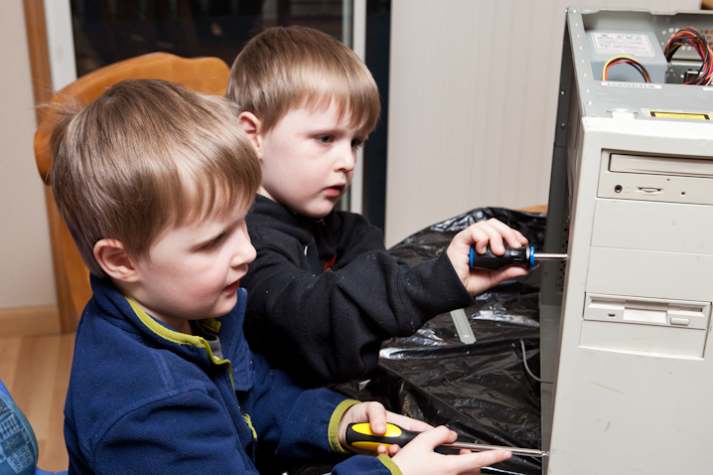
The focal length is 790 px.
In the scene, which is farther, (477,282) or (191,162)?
(477,282)

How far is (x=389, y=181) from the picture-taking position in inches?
86.6

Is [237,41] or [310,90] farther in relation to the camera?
[237,41]

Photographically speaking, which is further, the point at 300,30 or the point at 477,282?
the point at 300,30

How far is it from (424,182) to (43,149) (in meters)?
1.27

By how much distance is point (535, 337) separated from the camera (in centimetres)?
105

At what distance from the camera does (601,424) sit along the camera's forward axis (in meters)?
0.66

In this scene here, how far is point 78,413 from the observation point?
2.17 feet

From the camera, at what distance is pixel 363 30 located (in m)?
2.07

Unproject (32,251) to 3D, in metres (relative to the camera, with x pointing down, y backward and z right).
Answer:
(0.04, -2.14, -0.88)

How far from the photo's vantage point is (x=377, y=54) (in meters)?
2.07

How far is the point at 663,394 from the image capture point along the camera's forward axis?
0.64 metres

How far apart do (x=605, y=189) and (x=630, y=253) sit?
56 mm

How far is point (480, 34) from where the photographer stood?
2.04 m

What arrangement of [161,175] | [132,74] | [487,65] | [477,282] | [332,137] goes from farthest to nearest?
1. [487,65]
2. [132,74]
3. [332,137]
4. [477,282]
5. [161,175]

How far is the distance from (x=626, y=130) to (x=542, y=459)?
0.35 meters

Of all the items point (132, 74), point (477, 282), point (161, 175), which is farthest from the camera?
point (132, 74)

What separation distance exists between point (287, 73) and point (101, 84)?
1.45 ft

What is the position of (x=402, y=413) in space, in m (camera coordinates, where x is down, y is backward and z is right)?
(0.20, -0.89, 0.05)

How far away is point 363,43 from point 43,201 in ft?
3.08

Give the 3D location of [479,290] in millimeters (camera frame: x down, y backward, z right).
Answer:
(57, -838, 131)

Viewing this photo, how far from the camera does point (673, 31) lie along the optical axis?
95cm

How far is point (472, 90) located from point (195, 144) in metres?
1.51
